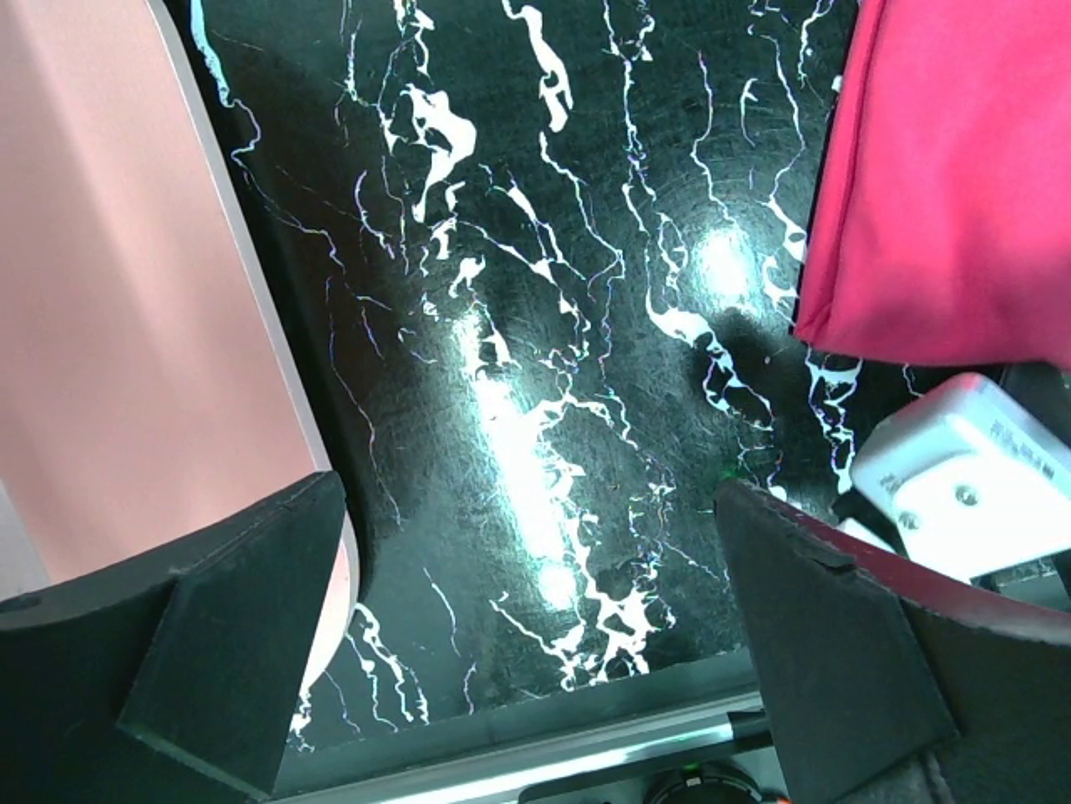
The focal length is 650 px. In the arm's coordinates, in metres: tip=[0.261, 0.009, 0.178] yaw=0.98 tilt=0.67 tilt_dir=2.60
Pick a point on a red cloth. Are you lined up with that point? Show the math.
Red cloth: pixel (939, 255)
Spot straight below the gripper: (547, 380)
Offset right in the image ~ 0.163 m
Offset up in the image ~ 0.061 m
Image right, in the arm's axes = (cos(yaw), sin(yaw)) = (cos(0.98), sin(0.98)) = (0.557, 0.830)
Image up, in the arm's axes = (-sin(yaw), cos(yaw)) = (-0.830, 0.557)
Move = offset right * image right + offset up * image up = 0.163 * (0.557, 0.830) + 0.061 * (-0.830, 0.557) = (0.040, 0.169) m
Target = tip + move = (0.261, 0.009) + (0.040, 0.169) = (0.301, 0.178) m
Length of the move = sqrt(0.040**2 + 0.169**2) = 0.174 m
Lined up (within 0.02 m)? 0.174 >= 0.02, so no
